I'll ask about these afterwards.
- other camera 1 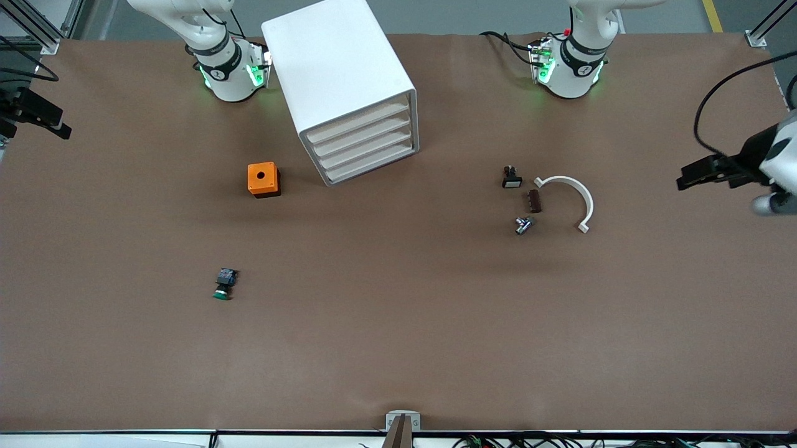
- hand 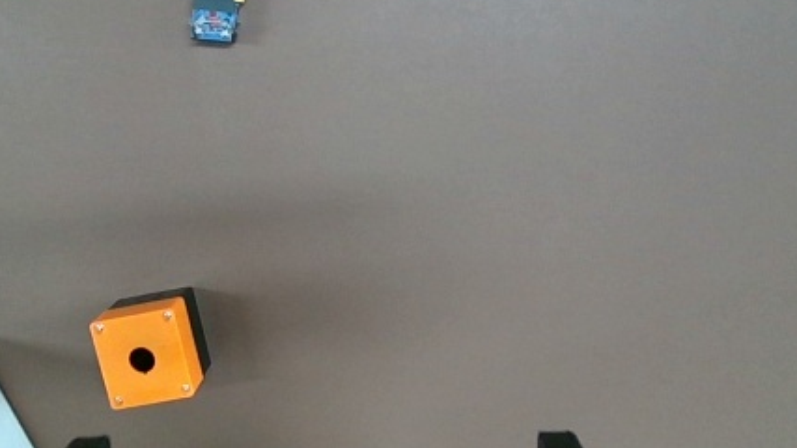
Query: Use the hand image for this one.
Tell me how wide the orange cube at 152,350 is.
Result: About 8.6 cm
